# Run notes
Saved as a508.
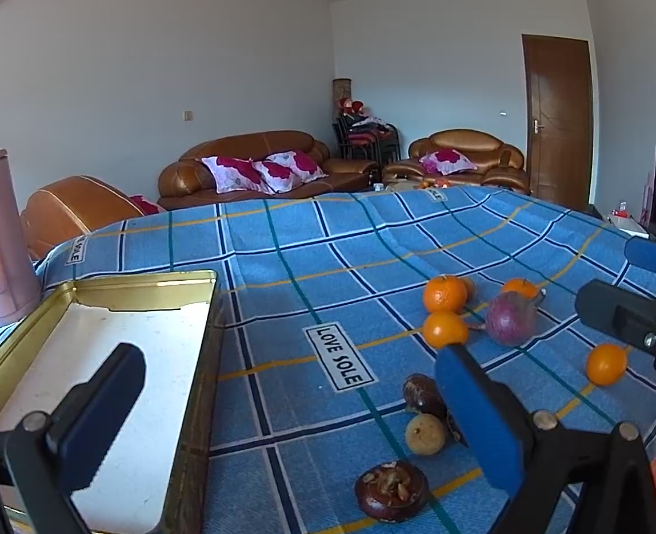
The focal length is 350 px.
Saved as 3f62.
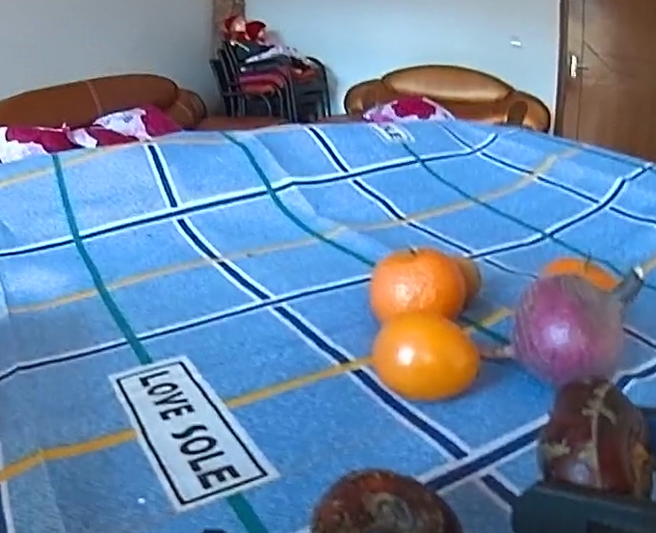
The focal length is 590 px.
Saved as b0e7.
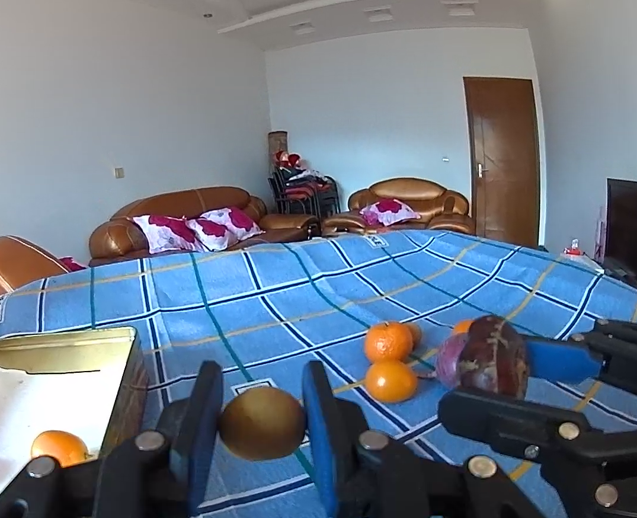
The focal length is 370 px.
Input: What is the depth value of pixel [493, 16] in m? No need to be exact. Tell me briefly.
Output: Looks like 3.1m.
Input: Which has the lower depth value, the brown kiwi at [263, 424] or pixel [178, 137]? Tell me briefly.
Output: Closer: the brown kiwi at [263, 424]
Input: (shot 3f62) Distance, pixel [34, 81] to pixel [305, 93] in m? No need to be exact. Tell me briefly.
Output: Around 1.9m, point to point.
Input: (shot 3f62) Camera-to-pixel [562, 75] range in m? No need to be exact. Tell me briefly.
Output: Depth: 3.9m.
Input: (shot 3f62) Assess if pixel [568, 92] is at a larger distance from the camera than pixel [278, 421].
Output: Yes
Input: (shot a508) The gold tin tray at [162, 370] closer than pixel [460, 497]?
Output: No
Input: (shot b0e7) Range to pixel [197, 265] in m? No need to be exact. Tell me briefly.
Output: 0.5m, roughly.
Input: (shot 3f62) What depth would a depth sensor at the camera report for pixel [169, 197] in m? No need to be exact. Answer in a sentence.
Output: It's roughly 0.4m from the lens.
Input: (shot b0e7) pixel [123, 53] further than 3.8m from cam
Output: No
